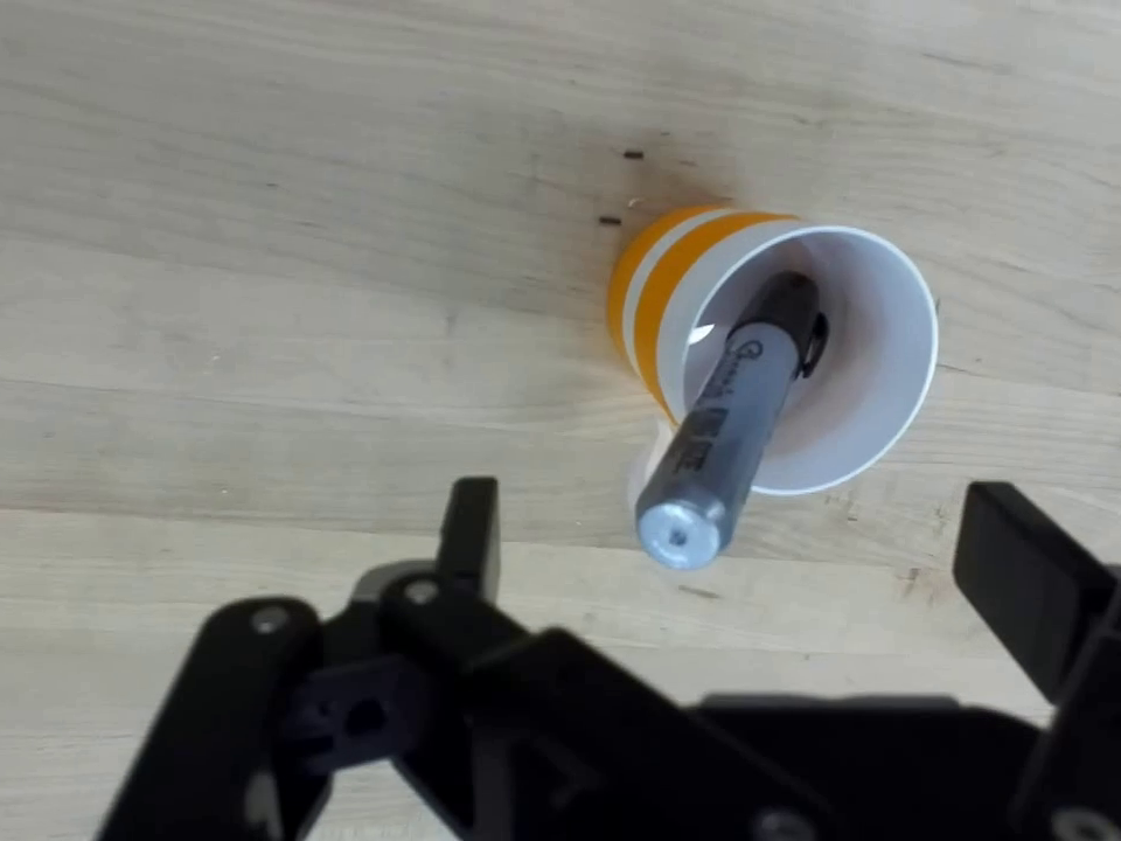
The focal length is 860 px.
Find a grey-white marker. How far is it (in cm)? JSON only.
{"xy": [725, 422], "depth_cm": 19.3}
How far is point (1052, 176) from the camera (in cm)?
31.2
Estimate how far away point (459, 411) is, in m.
0.288
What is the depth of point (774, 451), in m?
0.246
